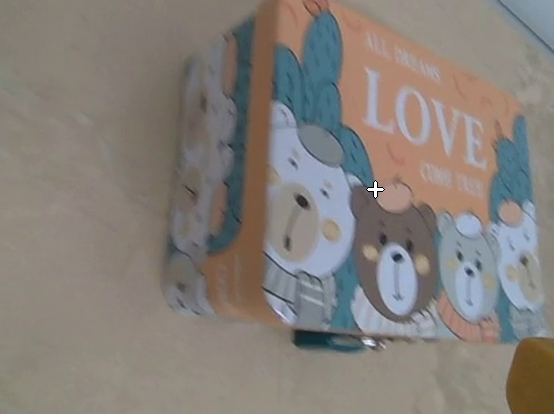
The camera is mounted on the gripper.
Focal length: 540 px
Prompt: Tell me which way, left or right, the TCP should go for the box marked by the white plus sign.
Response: right

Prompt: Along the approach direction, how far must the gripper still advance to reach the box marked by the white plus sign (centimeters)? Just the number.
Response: 11.6

